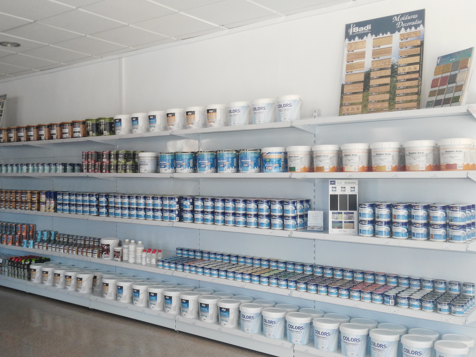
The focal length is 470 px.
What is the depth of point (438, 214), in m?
3.13
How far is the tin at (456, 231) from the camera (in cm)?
310.3
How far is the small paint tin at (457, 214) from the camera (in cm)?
310.1
